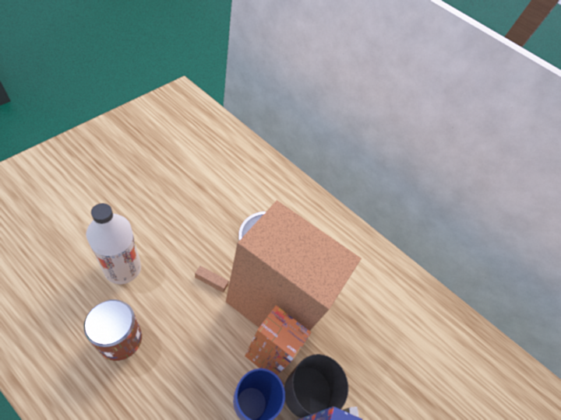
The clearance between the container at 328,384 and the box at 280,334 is 0.6 in.
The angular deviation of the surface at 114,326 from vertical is 90°.
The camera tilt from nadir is 35°.
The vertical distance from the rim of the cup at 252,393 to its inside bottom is 4.4 in.
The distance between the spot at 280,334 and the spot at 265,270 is 3.9 in.
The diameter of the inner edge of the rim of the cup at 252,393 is 2.7 in.
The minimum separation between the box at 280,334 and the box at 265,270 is 0.4 in.
